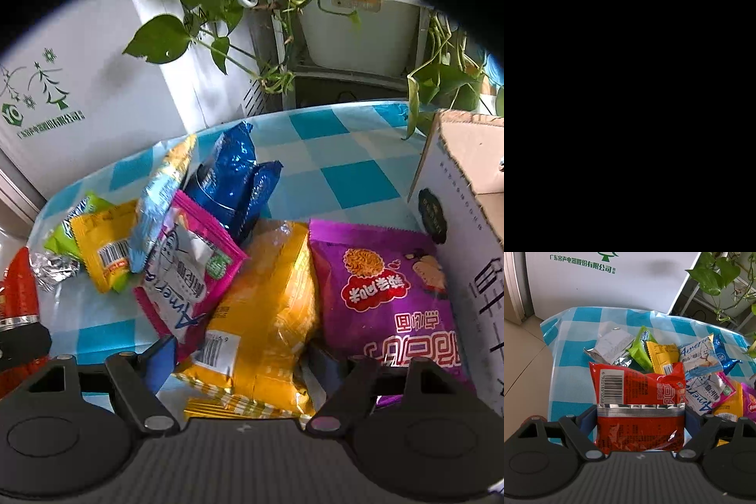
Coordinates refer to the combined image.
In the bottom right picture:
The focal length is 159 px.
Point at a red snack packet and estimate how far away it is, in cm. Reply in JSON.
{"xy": [637, 395], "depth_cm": 12.7}
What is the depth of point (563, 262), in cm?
31.9
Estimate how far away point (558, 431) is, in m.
0.080
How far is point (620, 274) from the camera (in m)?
0.314
